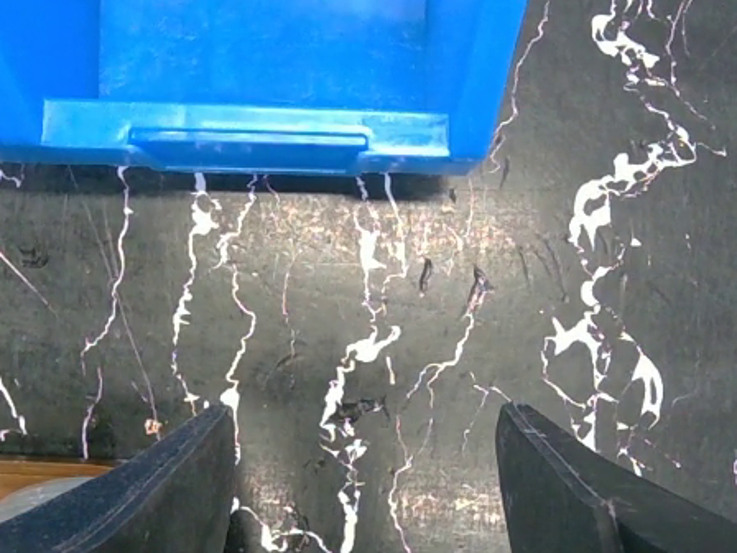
range to the spot at (436, 209) - 28.8 centimetres
range to the spot at (140, 443) - 27.5 centimetres
range to the spot at (48, 43) - 22.9 centimetres
range to the spot at (213, 97) - 28.1 centimetres
range to the spot at (663, 464) - 28.8 centimetres
